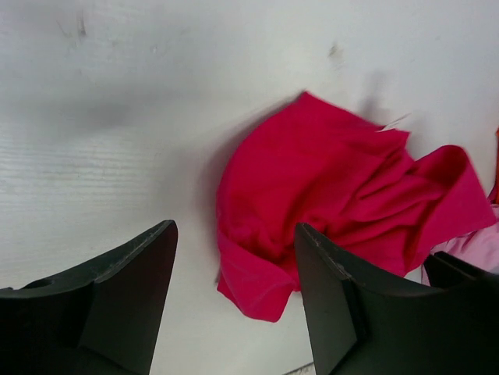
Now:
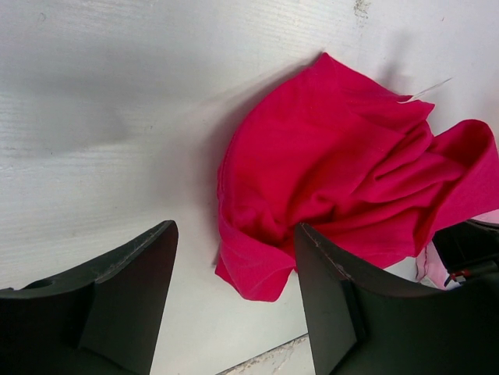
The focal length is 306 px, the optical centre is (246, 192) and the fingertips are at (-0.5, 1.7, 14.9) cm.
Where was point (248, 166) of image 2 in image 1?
[244, 188]
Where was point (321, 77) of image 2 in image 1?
[305, 111]
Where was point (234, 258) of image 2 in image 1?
[233, 271]
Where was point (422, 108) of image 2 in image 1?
[400, 135]
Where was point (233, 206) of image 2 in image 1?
[229, 223]
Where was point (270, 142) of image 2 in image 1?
[263, 167]
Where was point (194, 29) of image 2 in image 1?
[195, 73]
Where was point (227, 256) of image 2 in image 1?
[226, 269]
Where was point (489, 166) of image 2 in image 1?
[468, 186]
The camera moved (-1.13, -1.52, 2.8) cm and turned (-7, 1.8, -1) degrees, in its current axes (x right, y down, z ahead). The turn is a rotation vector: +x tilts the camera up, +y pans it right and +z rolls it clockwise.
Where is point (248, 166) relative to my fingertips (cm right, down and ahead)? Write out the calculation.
Match in image 1: (244, 188)
Lens distortion: small
With the camera's turn undone = (244, 188) rotated by (7, -1.8, 1) degrees = (235, 150)
Disparity in y = 150 - 166 = -16 px
Pixels from centre = 150 - 192 = -42 px
Depth = (focal length * move down - pixels from centre * move ahead) / disparity = (306 * (-1.52) - (-42) * 2.8) / (-16) = (-465.12 - (-117.6)) / (-16) = -347.52 / (-16) = 21.7 cm
Right of the camera = (x - centre x) * depth / focal length = (248 - 246) * 21.7 / 306 = 0.1 cm
Down from the camera = (y - centre y) * depth / focal length = (166 - 192) * 21.7 / 306 = -1.8 cm
Offset = (right, down, depth) - fingertips = (0.1, -1.8, 21.7) - (-0.5, 1.7, 14.9) = (0.6, -3.5, 6.8) cm
Between the fingers? no
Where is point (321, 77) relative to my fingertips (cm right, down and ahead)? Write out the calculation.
Match in image 1: (305, 111)
Lens distortion: small
With the camera's turn undone = (305, 111) rotated by (7, -1.8, 1) degrees = (299, 71)
Disparity in x = 299 - 321 = -22 px
Pixels from centre = 299 - 246 = 53 px
Depth = (focal length * move right - pixels from centre * move ahead) / disparity = (306 * (-1.13) - 53 * 2.8) / (-22) = (-345.78 - 148.4) / (-22) = -494.18 / (-22) = 22.5 cm
Right of the camera = (x - centre x) * depth / focal length = (321 - 246) * 22.5 / 306 = 5.5 cm
Down from the camera = (y - centre y) * depth / focal length = (77 - 192) * 22.5 / 306 = -8.5 cm
Offset = (right, down, depth) - fingertips = (5.5, -8.5, 22.5) - (-0.5, 1.7, 14.9) = (6.0, -10.2, 7.6) cm
Between the fingers? no
